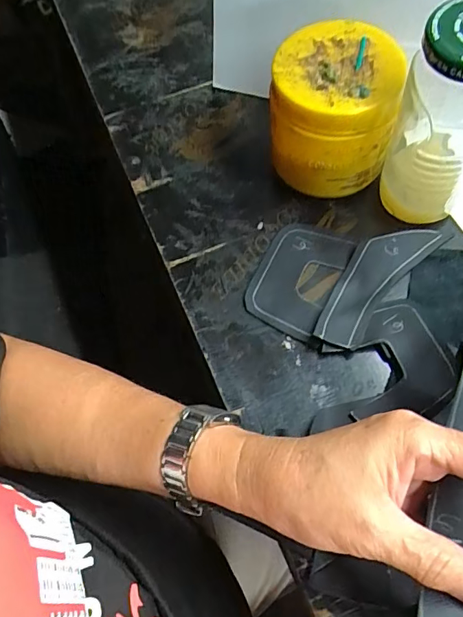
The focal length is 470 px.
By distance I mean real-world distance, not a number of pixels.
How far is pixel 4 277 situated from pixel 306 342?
1.669 feet

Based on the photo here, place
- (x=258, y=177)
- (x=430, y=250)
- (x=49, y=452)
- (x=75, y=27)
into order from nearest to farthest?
(x=49, y=452) → (x=430, y=250) → (x=258, y=177) → (x=75, y=27)

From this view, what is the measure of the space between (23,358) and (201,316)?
0.125 meters

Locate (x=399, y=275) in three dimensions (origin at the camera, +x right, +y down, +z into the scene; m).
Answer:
(0.128, -0.025, 0.353)

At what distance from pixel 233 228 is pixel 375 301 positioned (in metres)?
0.129

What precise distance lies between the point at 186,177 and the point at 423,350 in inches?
9.71

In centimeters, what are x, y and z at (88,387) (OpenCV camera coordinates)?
(-8.6, 4.8, 28.4)

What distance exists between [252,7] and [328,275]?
0.215 metres

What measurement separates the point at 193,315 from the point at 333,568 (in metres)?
0.197

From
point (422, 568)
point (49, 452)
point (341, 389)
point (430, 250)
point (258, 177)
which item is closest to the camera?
point (422, 568)

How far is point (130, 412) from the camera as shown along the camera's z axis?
10.58 inches

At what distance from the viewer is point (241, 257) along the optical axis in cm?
37.7

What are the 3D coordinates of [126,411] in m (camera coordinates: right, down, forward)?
(-0.061, 0.060, 0.270)

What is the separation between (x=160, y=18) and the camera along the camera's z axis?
51.7 cm

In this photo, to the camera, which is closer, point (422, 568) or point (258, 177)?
point (422, 568)

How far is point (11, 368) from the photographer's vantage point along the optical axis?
0.957 feet

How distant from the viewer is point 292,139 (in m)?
0.347

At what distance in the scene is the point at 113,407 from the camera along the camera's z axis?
27.4 centimetres

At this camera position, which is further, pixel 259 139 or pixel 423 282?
pixel 259 139

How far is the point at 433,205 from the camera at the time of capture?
0.334 m

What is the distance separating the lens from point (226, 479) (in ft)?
0.742

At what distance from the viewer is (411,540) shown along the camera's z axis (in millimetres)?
187

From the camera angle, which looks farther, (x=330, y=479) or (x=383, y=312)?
(x=383, y=312)
